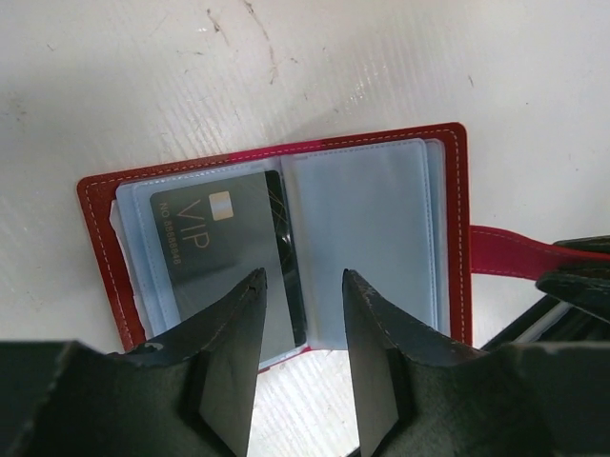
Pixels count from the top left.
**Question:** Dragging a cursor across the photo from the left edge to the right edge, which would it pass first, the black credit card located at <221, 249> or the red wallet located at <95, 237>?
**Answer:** the red wallet

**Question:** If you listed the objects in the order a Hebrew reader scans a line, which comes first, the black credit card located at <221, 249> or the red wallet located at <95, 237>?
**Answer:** the black credit card

